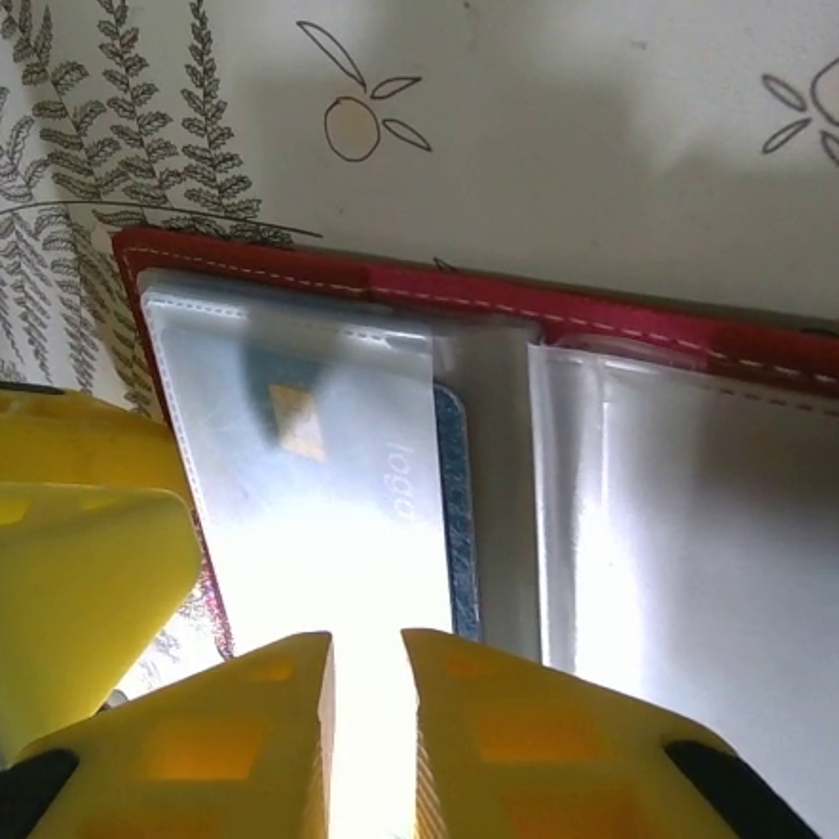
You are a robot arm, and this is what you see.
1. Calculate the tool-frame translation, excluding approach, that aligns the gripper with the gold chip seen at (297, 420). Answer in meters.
0.010 meters left, then 0.023 meters up
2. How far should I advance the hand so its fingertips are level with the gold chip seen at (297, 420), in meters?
0.023 meters
